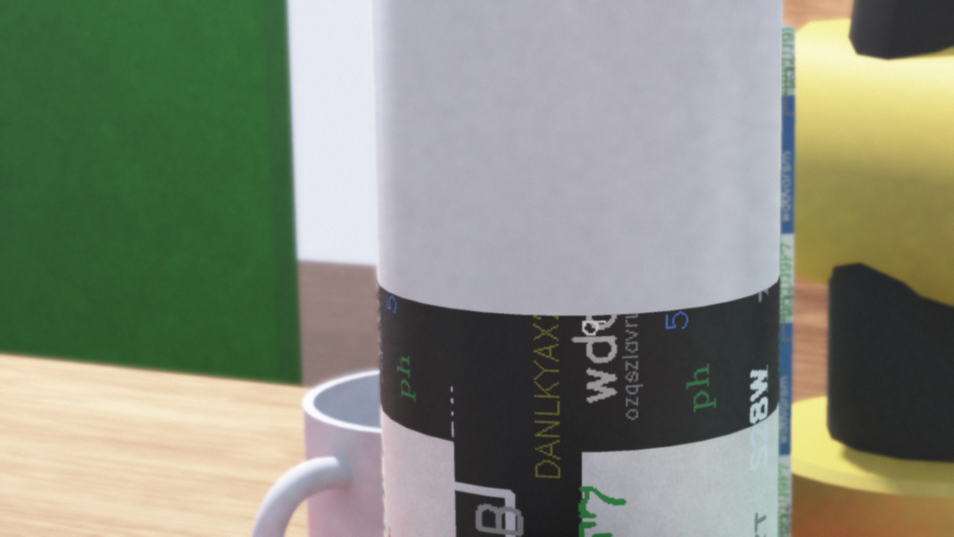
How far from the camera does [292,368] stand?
2952mm

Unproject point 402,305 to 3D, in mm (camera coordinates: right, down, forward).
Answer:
(-16, 8, 395)

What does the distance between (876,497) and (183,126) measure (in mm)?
2342

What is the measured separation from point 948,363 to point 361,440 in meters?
0.227

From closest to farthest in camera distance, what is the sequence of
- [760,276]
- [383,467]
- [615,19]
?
[615,19], [760,276], [383,467]

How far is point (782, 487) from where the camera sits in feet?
2.028

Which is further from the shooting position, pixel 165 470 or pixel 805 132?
pixel 165 470

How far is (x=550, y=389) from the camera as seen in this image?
37.7 centimetres

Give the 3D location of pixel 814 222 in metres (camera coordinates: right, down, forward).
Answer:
(0.123, -0.017, 0.693)

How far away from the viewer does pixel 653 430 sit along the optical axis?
380mm

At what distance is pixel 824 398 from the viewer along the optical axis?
2.541 ft

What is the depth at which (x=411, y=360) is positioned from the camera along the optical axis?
1.294 ft

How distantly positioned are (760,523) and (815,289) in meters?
2.142

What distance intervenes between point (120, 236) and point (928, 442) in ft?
7.984

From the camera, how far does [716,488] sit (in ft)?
1.278

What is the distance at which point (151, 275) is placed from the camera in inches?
117.67

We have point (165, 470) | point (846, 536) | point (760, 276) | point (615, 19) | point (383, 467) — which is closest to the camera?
point (615, 19)

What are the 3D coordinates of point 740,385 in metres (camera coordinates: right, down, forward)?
(0.054, 0.024, 0.390)

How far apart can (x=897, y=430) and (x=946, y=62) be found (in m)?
0.134

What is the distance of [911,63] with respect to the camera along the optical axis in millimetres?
664

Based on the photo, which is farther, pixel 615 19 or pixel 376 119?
pixel 376 119

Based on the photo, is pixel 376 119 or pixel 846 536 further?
pixel 846 536

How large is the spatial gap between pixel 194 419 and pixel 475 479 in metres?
0.531
